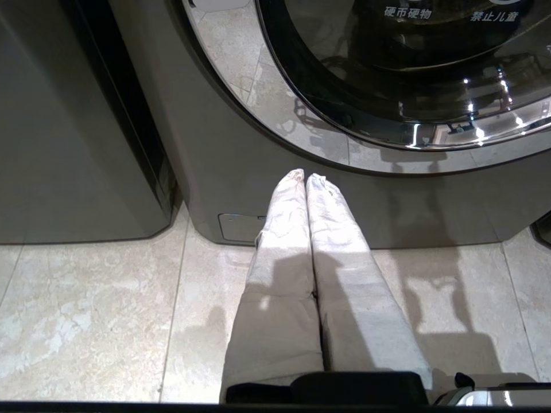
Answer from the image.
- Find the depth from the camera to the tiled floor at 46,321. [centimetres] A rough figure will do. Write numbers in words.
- seventy-two centimetres
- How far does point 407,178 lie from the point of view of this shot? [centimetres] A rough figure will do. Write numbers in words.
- fifty-four centimetres
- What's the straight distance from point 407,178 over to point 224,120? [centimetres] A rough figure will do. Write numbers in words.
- twenty-seven centimetres
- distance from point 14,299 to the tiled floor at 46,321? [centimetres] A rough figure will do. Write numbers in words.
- nine centimetres
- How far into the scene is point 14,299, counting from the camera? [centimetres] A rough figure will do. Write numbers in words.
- seventy-four centimetres
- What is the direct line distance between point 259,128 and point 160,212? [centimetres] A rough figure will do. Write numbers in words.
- thirty-seven centimetres
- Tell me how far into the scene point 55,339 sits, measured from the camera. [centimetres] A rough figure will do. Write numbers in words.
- seventy centimetres
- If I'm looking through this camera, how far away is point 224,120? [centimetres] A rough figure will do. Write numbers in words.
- forty-four centimetres
